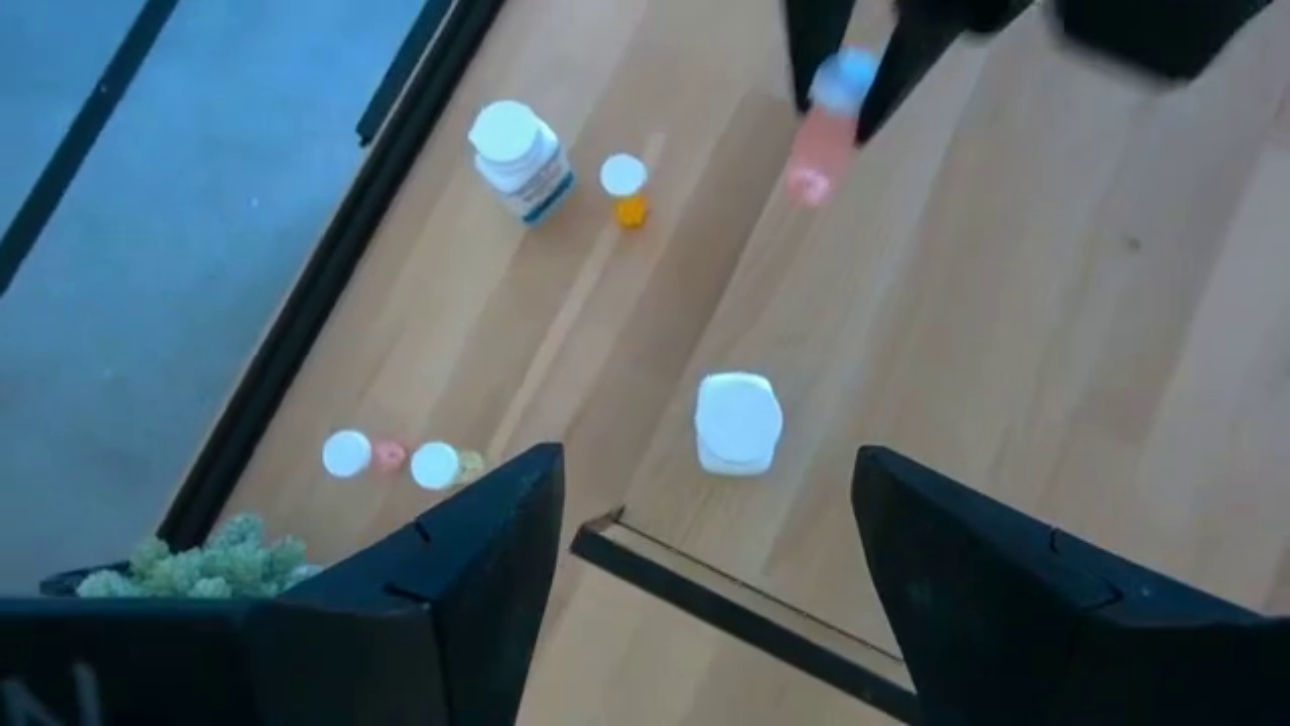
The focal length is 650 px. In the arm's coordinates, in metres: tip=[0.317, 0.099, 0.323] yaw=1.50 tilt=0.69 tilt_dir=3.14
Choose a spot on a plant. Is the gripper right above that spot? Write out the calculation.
Plant: at (230, 567)
Where the gripper would land: (697, 564)
Offset right in the picture ≈ -0.235 m
Offset up in the picture ≈ -0.006 m
Picture right, in the arm's axes = (cos(yaw), sin(yaw)) = (cos(1.50), sin(1.50)) = (0.071, 0.997)
Picture up, in the arm's axes = (-sin(yaw), cos(yaw)) = (-0.997, 0.071)
Move = offset right × picture right + offset up × picture up = -0.235 × (0.071, 0.997) + (-0.006) × (-0.997, 0.071) = (-0.011, -0.235) m
Goal = tip + move = (0.317, 0.099) + (-0.011, -0.235) = (0.306, -0.136) m
Length of the move = √((-0.011)² + (-0.235)²) = 0.235 m
Lined up (within 0.02 m)? 0.235 ≥ 0.02, so no
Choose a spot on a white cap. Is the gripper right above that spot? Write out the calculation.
White cap: at (347, 450)
Where the gripper would land: (697, 564)
Offset right in the picture ≈ -0.203 m
Offset up in the picture ≈ 0.062 m
Picture right, in the arm's axes = (cos(yaw), sin(yaw)) = (cos(1.50), sin(1.50)) = (0.071, 0.997)
Picture up, in the arm's axes = (-sin(yaw), cos(yaw)) = (-0.997, 0.071)
Move = offset right × picture right + offset up × picture up = -0.203 × (0.071, 0.997) + 0.062 × (-0.997, 0.071) = (-0.076, -0.198) m
Goal = tip + move = (0.317, 0.099) + (-0.076, -0.198) = (0.241, -0.099) m
Length of the move = √((-0.076)² + (-0.198)²) = 0.212 m
Lined up (within 0.02 m)? 0.212 ≥ 0.02, so no
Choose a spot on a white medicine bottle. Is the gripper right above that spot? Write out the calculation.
White medicine bottle: at (521, 160)
Where the gripper would land: (697, 564)
Offset right in the picture ≈ -0.099 m
Offset up in the picture ≈ 0.225 m
Picture right, in the arm's axes = (cos(yaw), sin(yaw)) = (cos(1.50), sin(1.50)) = (0.071, 0.997)
Picture up, in the arm's axes = (-sin(yaw), cos(yaw)) = (-0.997, 0.071)
Move = offset right × picture right + offset up × picture up = -0.099 × (0.071, 0.997) + 0.225 × (-0.997, 0.071) = (-0.231, -0.083) m
Goal = tip + move = (0.317, 0.099) + (-0.231, -0.083) = (0.086, 0.016) m
Length of the move = √((-0.231)² + (-0.083)²) = 0.245 m
Lined up (within 0.02 m)? 0.245 ≥ 0.02, so no
